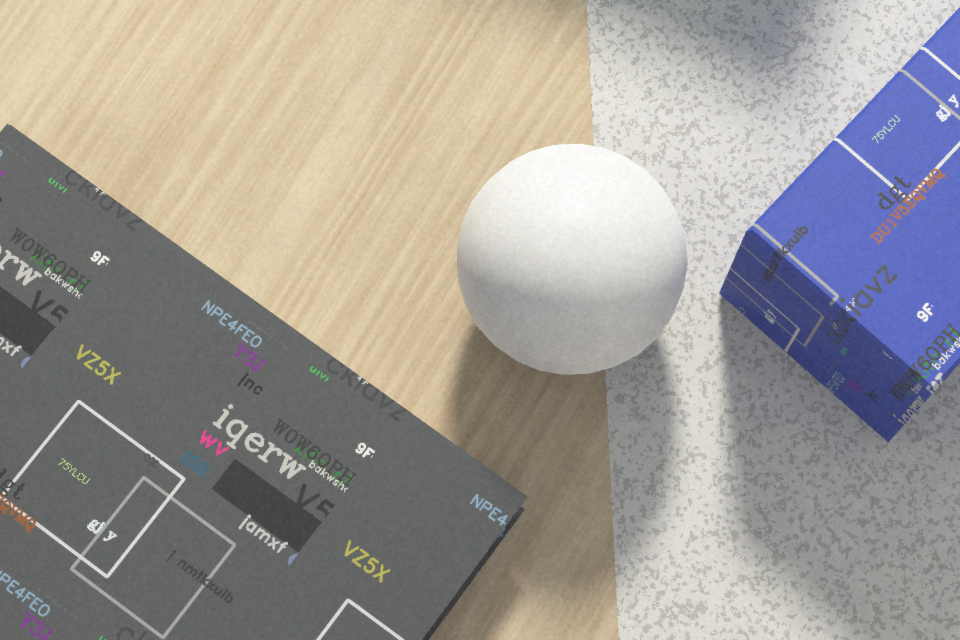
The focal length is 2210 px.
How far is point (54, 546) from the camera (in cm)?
40.3
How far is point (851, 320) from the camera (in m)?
0.39
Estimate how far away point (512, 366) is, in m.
0.43
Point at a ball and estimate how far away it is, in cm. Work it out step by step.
Location: (571, 259)
Edges: (457, 259), (686, 259)
Apparent span = 686 - 457 = 229 px
True span ≈ 4.2 cm
Distance = focal length × true span / apparent span = 2210 × 4.2 / 229 = 40.5 cm
